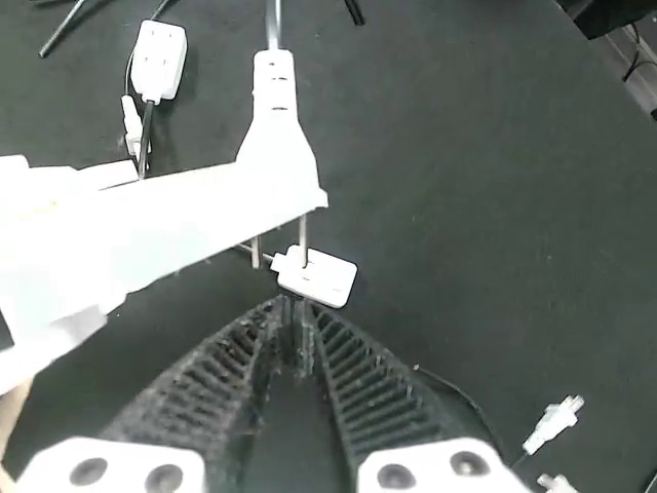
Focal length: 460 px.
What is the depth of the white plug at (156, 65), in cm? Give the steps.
Physical size ~ 5.6 cm
Endpoints: (150, 99), (165, 24)
Size in pixels = sqrt((165 - 150)**2 + (99 - 24)**2) = 76 px
Distance from the camera = focal length * physical size / size in pixels = 460 * 5.6 / 76 = 33.9 cm
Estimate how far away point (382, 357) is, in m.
0.10
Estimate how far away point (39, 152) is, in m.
0.32
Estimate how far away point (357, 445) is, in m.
0.08
